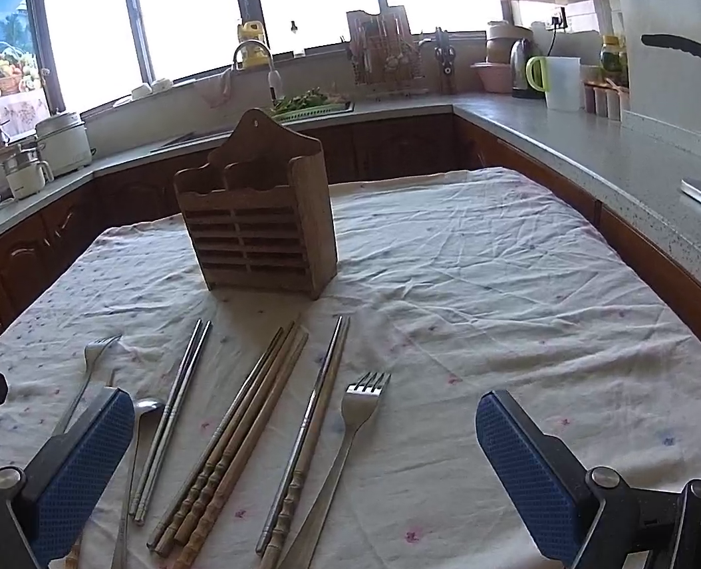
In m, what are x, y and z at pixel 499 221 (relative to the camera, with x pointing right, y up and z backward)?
(0.194, 0.080, -0.502)

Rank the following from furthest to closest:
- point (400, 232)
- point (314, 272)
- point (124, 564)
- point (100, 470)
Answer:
point (400, 232) > point (314, 272) > point (124, 564) > point (100, 470)

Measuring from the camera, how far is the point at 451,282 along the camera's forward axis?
39.4cm

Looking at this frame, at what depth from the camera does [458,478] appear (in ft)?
0.69

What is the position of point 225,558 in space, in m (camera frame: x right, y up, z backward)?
(-0.062, -0.149, -0.178)

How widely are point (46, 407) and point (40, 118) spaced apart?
236.8 centimetres

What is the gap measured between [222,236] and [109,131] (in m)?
2.01

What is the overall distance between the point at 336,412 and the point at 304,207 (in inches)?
7.38

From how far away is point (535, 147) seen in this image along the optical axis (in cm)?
65.2

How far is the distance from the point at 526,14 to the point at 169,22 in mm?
1856

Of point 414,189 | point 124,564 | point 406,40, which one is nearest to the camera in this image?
point 124,564

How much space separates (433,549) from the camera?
0.570 feet

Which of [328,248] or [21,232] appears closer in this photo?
[328,248]

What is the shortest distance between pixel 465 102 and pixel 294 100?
2.133 ft

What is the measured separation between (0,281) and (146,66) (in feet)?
4.99

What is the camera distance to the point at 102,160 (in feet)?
5.47

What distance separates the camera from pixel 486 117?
94.3 cm

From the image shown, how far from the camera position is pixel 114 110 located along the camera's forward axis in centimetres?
179.3

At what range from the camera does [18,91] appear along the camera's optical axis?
5.021ft

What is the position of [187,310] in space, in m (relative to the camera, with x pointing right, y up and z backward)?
(-0.173, -0.029, -0.414)

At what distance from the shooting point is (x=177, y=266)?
0.52 meters

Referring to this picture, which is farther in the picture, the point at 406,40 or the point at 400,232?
the point at 406,40

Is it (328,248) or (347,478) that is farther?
(328,248)
